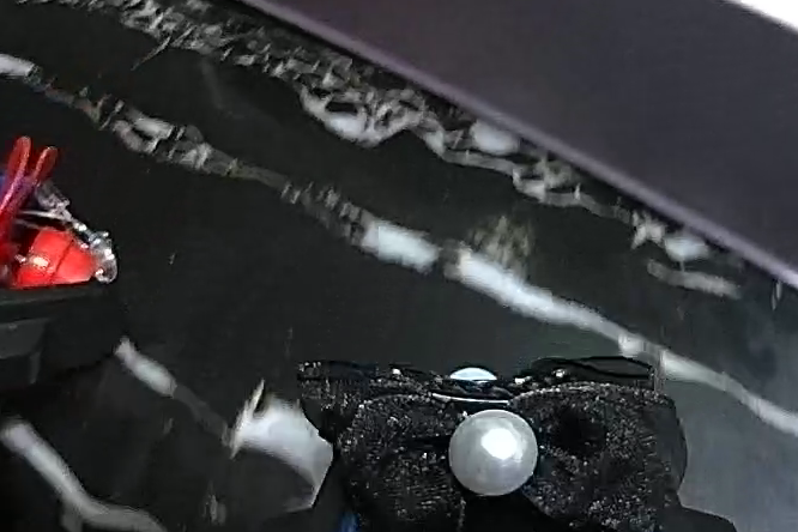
[request] To bring the lilac box at (x=742, y=70) to the pearl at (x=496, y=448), should the robot move it toward the left or the right side of the image?
[reply] left
[request] Relative to the photo, should the lilac box at (x=742, y=70) be pushed down or up so it arrives at the pearl?
[reply] down
